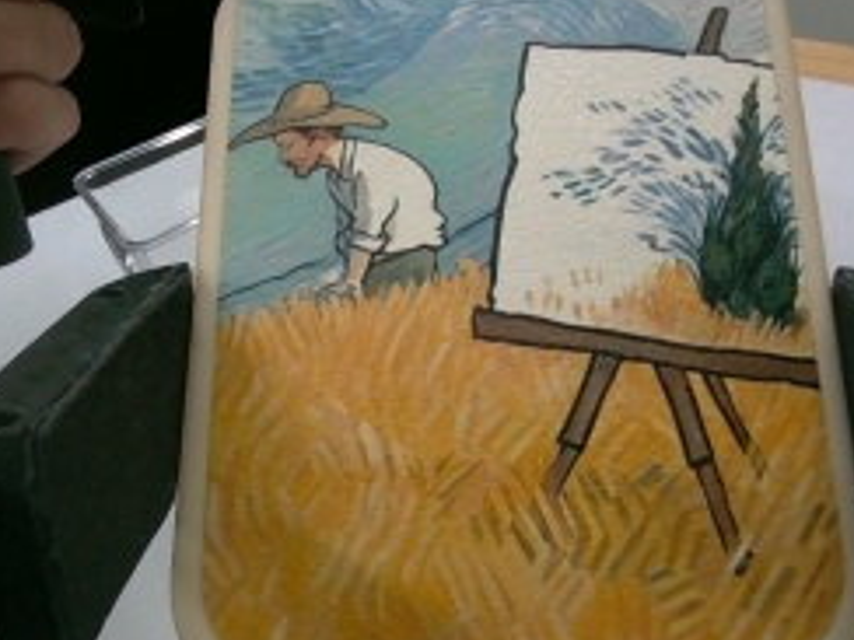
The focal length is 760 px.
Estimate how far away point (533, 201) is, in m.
0.086
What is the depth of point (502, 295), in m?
0.084
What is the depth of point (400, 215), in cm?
8.7
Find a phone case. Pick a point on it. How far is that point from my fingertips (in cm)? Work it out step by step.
Where the fingertips would meet: at (499, 302), depth ≈ 11.2 cm
Phone case: at (516, 484), depth ≈ 7.8 cm
Forward = object depth − fingertip depth = 7.8 − 11.2 = -3.4 cm
Right of the fingertips ≈ -0.1 cm
Down from the fingertips ≈ 1.7 cm
Distance = √(forward² + right² + down²) = √((-3.4)² + (-0.1)² + 1.7²) = 3.8 cm
